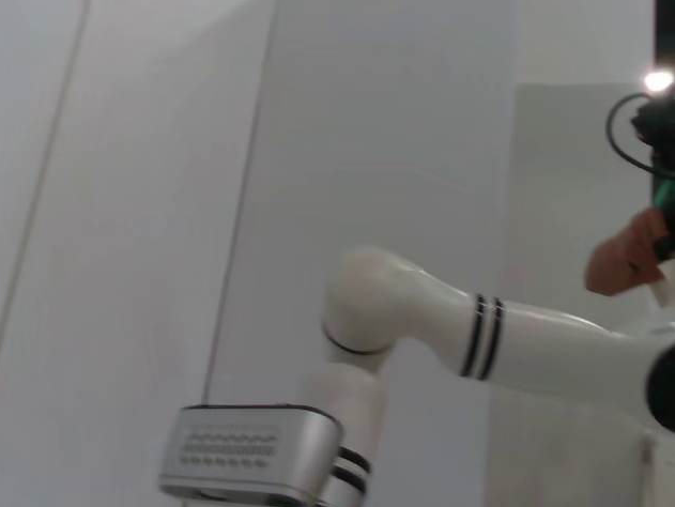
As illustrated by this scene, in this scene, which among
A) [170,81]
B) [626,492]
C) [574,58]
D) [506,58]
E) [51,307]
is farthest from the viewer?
[574,58]

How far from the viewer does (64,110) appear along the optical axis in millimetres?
603

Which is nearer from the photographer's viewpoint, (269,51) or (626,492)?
(269,51)

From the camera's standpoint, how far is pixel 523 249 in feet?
6.239

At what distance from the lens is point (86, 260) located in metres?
0.639

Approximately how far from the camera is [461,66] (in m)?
0.971

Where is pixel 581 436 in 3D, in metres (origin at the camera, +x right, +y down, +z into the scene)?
(0.610, 0.460, 1.650)

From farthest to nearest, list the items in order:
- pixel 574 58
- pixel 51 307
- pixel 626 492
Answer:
1. pixel 574 58
2. pixel 626 492
3. pixel 51 307

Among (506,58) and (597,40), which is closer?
(506,58)

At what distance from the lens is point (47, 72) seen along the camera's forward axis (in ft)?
1.900

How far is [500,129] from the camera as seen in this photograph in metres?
0.928

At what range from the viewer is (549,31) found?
2.094m

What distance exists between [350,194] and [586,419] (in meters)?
1.071

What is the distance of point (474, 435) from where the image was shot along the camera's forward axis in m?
0.806

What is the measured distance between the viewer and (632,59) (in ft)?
6.578

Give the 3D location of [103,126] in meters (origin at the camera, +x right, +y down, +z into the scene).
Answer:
(-0.235, -0.127, 0.656)

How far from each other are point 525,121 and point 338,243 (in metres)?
1.320

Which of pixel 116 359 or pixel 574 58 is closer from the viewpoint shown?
pixel 116 359

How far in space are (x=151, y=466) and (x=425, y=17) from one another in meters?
0.747

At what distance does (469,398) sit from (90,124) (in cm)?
54.0

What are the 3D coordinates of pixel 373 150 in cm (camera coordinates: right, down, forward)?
(5.3, -15.0, 94.9)

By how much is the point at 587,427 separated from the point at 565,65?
109.6 cm

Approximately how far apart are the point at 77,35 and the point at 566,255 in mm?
1542
